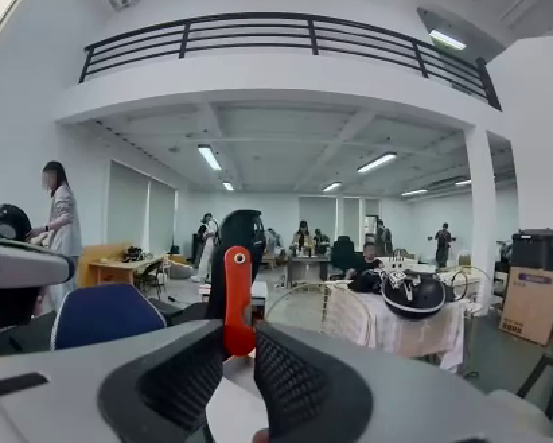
I'd like the distance from the camera to the surface at (x=333, y=216).
Answer: 5.14 metres
Using depth, how far is the surface at (x=363, y=67) from the surface at (x=123, y=202)?
Answer: 4.33 metres
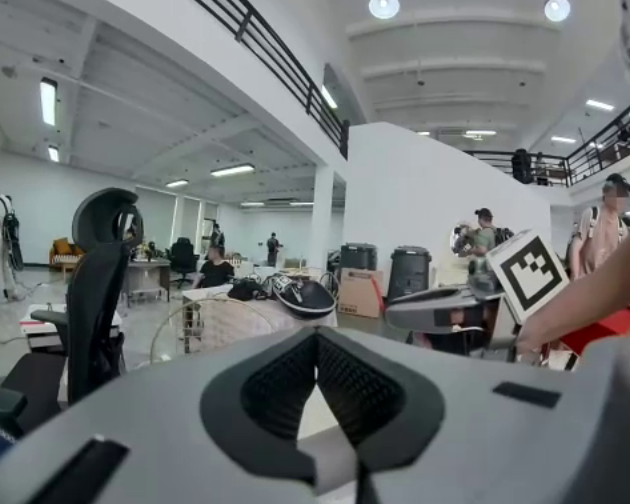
I'd like the distance from the camera to the surface at (x=382, y=207).
Answer: 3.68 metres
Using depth, how far is the surface at (x=354, y=270) from the surface at (x=382, y=207)?
Answer: 1.50 metres
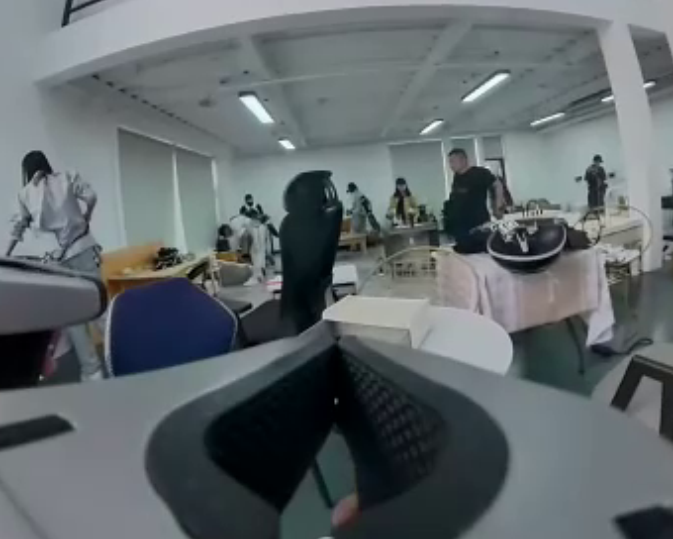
I'd like the distance from the camera to the surface at (x=196, y=300).
Answer: 1.03 metres
Using depth, how far is the surface at (x=452, y=0) from the surface at (x=610, y=70)?
Answer: 1.80 metres
